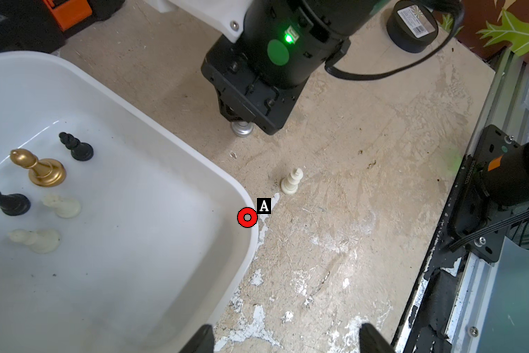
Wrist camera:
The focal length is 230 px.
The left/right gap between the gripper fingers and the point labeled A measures 3.4 cm to the left.
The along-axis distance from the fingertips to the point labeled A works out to 10.5 cm.
